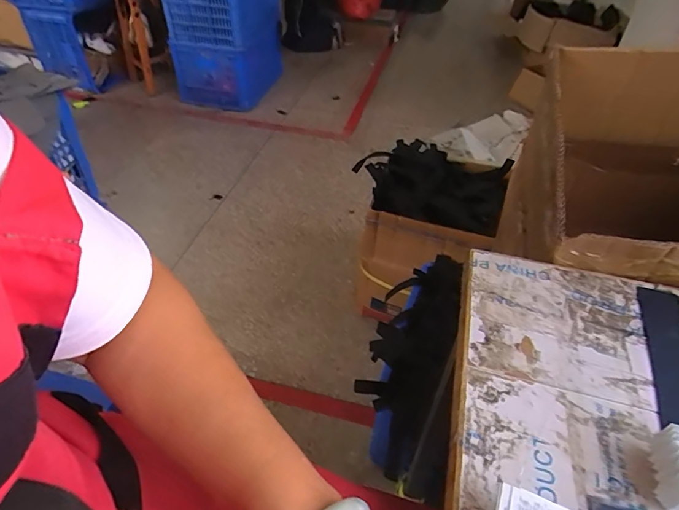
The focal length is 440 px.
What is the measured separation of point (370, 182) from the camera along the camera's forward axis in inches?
69.34

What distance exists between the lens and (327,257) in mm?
1549

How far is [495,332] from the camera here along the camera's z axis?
408mm

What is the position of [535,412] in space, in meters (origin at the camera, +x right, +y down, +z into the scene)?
(0.156, 0.125, 0.352)

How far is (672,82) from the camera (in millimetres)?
657

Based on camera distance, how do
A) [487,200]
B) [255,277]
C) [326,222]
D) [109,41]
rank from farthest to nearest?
[109,41] → [326,222] → [255,277] → [487,200]

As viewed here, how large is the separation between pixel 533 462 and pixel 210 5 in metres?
2.142

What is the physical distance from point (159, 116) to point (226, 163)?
1.800 feet

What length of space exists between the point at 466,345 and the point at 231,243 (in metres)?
1.265

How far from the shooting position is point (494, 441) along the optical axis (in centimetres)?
33.3

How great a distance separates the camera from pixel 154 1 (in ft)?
7.304

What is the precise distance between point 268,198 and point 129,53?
131.1 cm

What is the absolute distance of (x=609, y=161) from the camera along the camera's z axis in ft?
2.501

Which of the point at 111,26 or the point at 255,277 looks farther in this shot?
the point at 111,26

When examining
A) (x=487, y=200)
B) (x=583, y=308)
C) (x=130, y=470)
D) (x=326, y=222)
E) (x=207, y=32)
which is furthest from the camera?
(x=207, y=32)

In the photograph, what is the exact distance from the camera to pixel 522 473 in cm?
31.8

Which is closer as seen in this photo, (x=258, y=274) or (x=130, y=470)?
(x=130, y=470)

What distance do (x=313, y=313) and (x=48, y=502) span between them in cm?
114.3

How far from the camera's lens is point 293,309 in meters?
1.363

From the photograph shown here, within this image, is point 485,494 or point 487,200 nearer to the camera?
point 485,494

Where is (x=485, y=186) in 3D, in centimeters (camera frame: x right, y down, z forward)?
(39.0, -18.2, 118.2)

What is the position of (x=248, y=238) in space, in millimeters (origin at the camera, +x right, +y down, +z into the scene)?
(-325, -58, 1583)

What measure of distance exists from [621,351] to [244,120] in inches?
83.86
